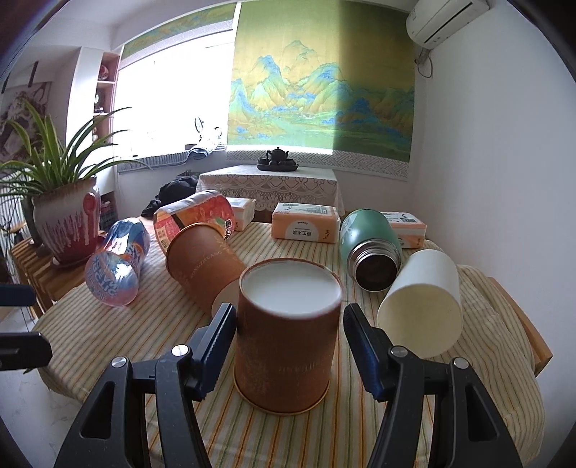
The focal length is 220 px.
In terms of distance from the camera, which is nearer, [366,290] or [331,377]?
[331,377]

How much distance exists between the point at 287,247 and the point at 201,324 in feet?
0.645

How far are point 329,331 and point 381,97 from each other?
1.829 m

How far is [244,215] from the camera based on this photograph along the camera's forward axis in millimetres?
392

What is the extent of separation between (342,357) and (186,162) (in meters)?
2.045

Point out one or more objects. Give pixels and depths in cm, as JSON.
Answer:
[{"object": "brown paper cup", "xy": [286, 346], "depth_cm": 9.6}, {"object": "green flask", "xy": [367, 241], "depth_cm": 22.7}, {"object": "white cup", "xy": [423, 302], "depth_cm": 14.3}]

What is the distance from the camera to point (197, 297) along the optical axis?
17.9 centimetres

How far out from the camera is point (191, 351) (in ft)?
0.241

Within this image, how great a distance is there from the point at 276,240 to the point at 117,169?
2623 millimetres

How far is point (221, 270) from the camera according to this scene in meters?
0.175

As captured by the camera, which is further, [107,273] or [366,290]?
[366,290]

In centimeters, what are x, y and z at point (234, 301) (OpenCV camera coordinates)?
(-4.4, 4.2, 17.0)

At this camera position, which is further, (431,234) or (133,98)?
(133,98)

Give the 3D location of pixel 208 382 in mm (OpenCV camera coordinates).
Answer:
(-31, 51, 70)

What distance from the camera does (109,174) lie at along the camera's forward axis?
1.819 m

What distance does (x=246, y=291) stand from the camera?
4.10 inches

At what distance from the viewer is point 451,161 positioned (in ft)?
3.308

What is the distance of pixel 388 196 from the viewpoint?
1.642 meters
